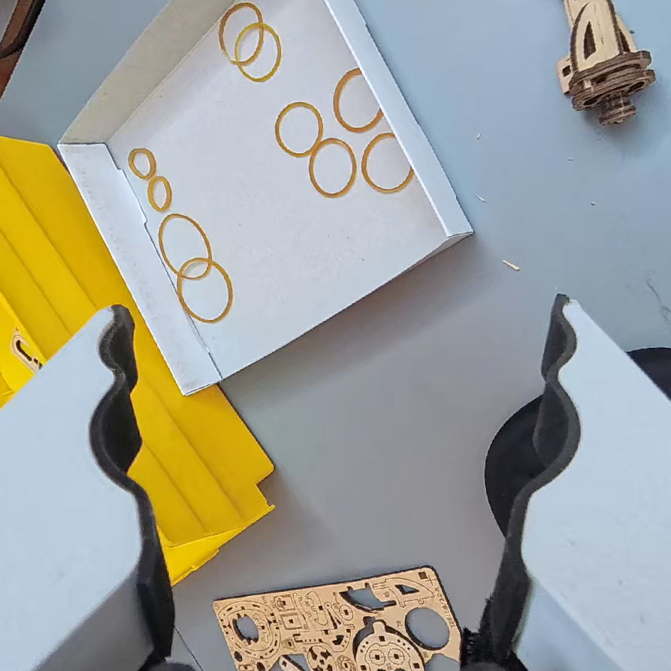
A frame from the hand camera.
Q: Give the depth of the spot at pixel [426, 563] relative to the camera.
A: roughly 33.0 cm
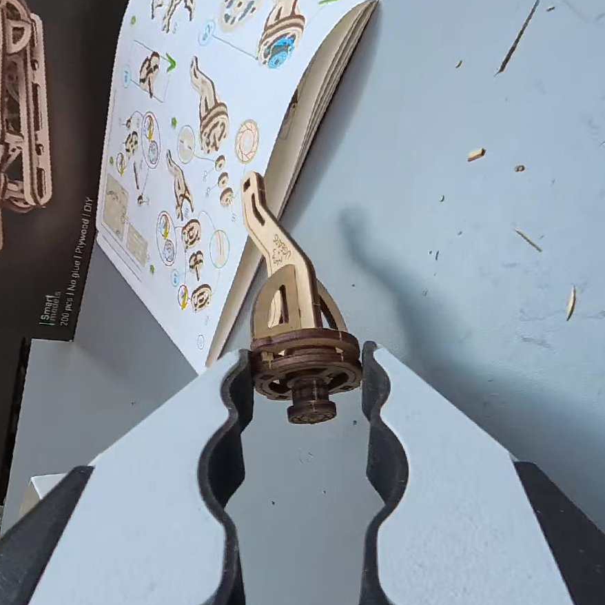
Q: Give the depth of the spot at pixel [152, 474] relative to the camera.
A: roughly 8.9 cm
